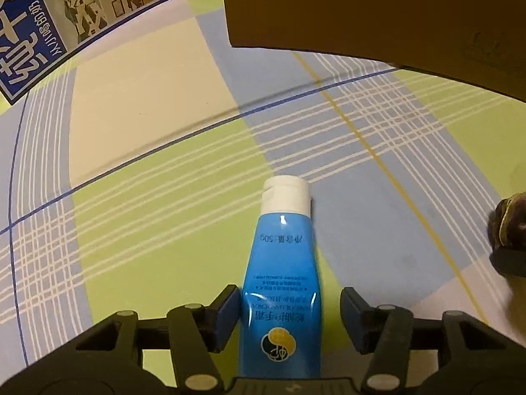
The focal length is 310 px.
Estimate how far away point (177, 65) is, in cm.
24.9
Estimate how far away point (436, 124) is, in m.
0.232
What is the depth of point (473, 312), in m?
0.166
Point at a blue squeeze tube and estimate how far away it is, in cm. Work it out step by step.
Location: (280, 317)
Opposite edges: (245, 276), (318, 278)
Span in pixels = √((318 - 245)² + (278 - 276)²) = 73 px
Physical span ≈ 3.6 cm
Distance = focal length × physical span / span in pixels = 310 × 3.6 / 73 = 15.3 cm
